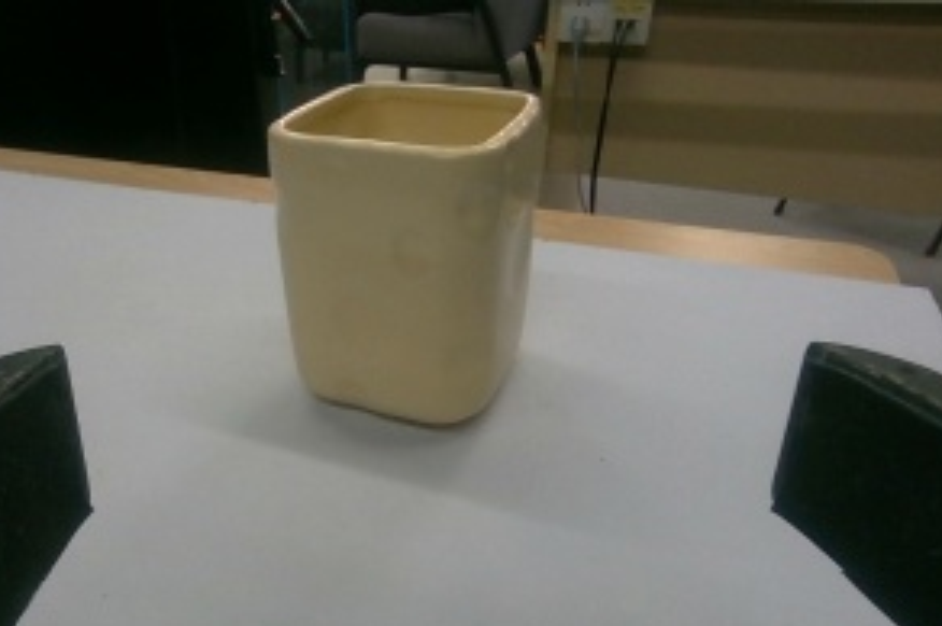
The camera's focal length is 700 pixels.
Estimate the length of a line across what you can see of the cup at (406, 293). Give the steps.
Physical span ≈ 13.5 cm
Edges: (406, 85), (406, 421)
Apparent span = 421 − 85 = 336 px
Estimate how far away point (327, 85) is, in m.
1.922
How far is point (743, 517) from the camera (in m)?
0.230
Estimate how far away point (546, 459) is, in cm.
25.9
